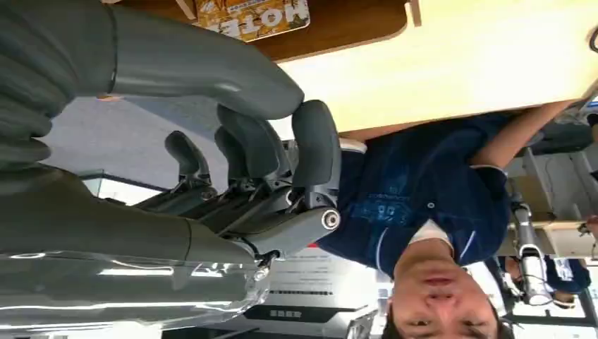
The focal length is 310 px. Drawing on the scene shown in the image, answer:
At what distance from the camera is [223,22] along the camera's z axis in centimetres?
16.1

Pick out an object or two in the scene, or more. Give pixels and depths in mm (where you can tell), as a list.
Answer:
- brown box [345, 29]
- printed card [254, 18]: 157 mm

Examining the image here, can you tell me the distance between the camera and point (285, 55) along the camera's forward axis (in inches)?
7.15

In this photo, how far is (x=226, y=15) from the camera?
160 millimetres
